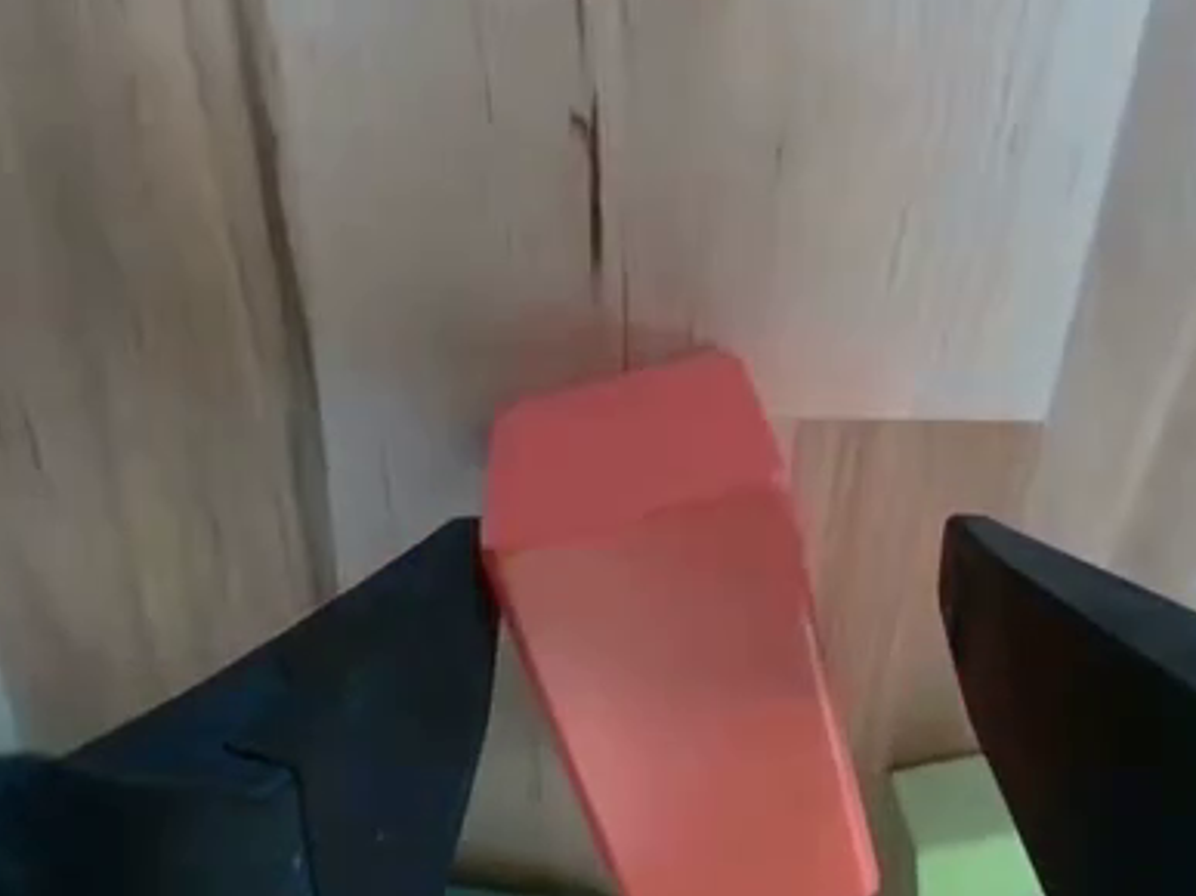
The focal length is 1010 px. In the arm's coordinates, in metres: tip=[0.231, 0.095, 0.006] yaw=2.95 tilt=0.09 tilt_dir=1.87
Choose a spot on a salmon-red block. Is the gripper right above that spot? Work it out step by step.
Salmon-red block: pixel (665, 647)
Where the gripper would land: (739, 557)
Offset right in the image ≈ -0.009 m
Offset up in the image ≈ -0.002 m
Image right, in the arm's axes = (cos(yaw), sin(yaw)) = (cos(2.95), sin(2.95)) = (-0.982, 0.190)
Image up, in the arm's axes = (-sin(yaw), cos(yaw)) = (-0.190, -0.982)
Move = offset right × image right + offset up × image up = -0.009 × (-0.982, 0.190) + (-0.002) × (-0.190, -0.982) = (0.009, 0.000) m
Goal = tip + move = (0.231, 0.095) + (0.009, 0.000) = (0.240, 0.095) m
Length of the move = √(0.009² + 0.000²) = 0.009 m
Lined up (within 0.02 m)? 0.009 < 0.02, so yes
